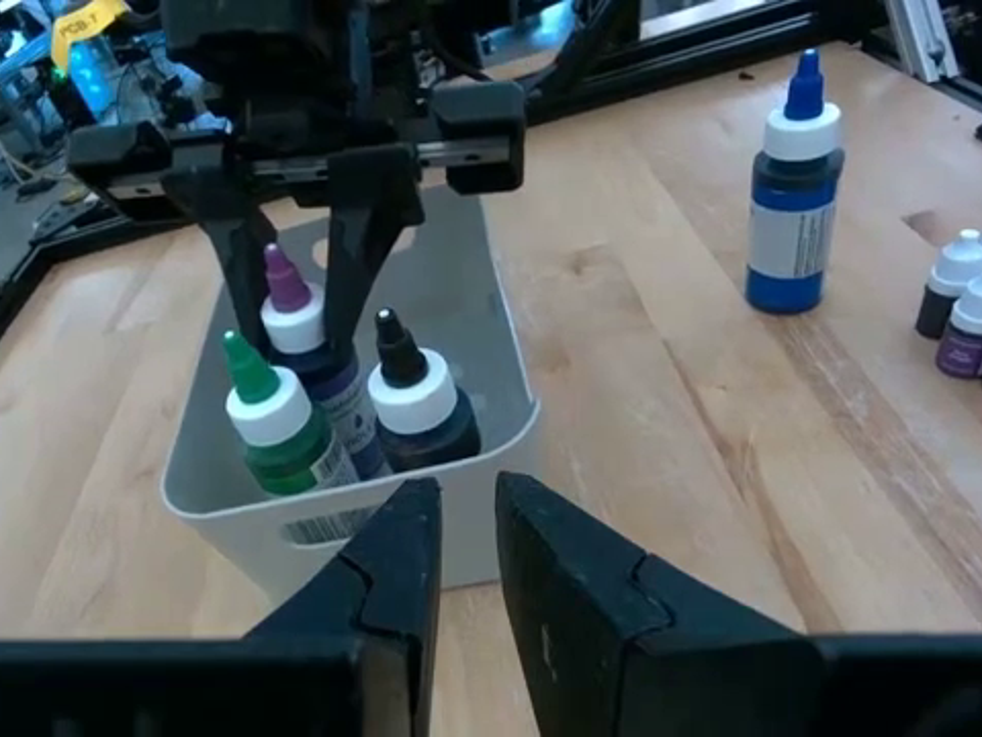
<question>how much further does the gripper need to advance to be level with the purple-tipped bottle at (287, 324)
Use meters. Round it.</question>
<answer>0.14 m</answer>
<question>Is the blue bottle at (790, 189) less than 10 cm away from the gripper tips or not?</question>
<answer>No</answer>
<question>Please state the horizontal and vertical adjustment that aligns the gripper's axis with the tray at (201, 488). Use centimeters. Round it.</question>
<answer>Left: 9 cm, down: 7 cm</answer>
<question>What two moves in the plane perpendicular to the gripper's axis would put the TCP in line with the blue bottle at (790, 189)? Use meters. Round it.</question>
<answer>Right: 0.16 m, up: 0.03 m</answer>
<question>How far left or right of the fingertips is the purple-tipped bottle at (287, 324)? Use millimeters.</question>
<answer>Left: 52 mm</answer>
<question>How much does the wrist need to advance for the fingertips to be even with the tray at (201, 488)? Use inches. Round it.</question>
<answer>5 in</answer>
